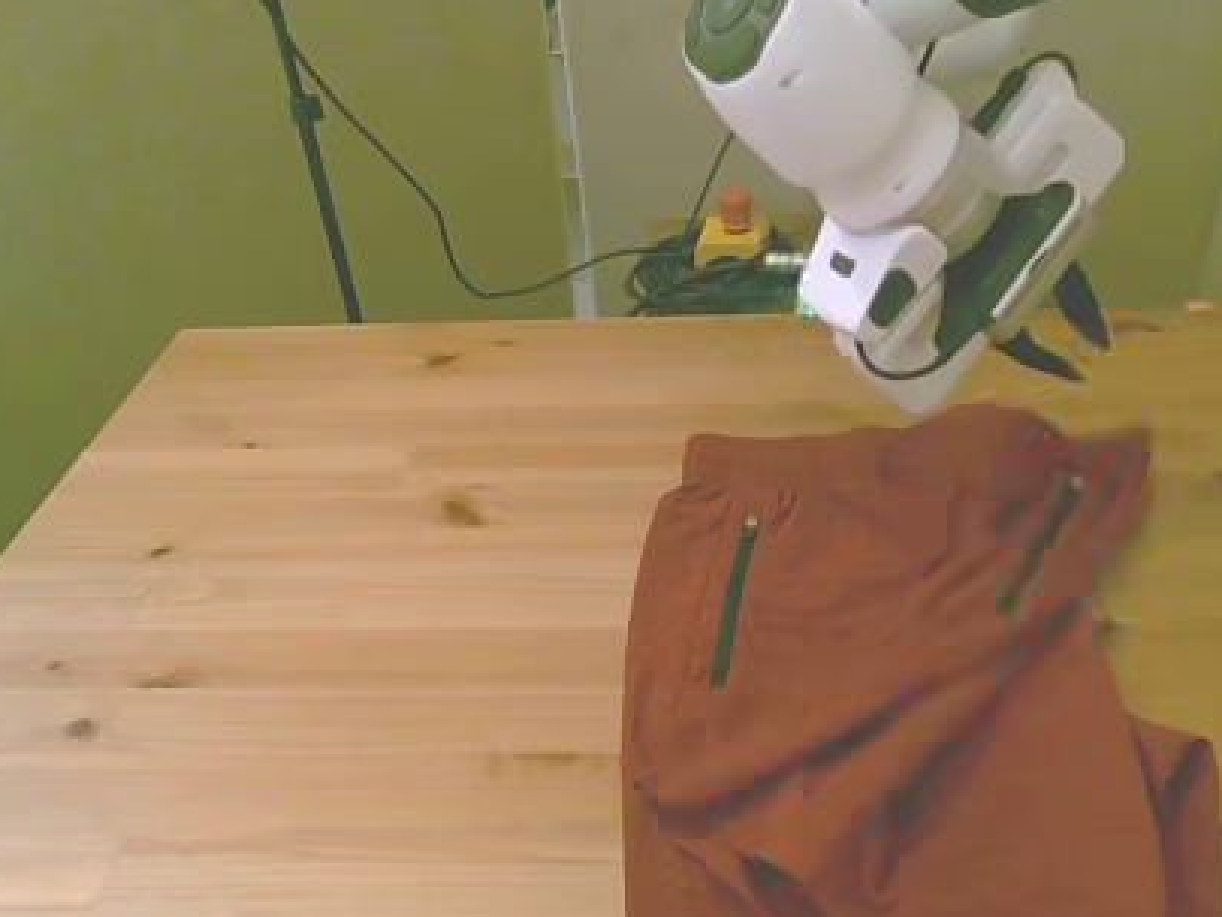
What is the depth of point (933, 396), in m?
0.687
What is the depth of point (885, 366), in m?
0.653
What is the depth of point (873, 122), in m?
0.564
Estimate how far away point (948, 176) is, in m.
0.597
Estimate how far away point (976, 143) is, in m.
0.613
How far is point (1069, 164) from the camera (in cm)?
66.3
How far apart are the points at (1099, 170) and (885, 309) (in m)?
0.159
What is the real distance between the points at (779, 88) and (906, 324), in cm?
16.0
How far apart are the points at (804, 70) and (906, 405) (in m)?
0.215
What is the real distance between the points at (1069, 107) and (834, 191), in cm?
15.2
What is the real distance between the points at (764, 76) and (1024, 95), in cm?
18.1
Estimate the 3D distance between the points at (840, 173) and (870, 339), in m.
0.096
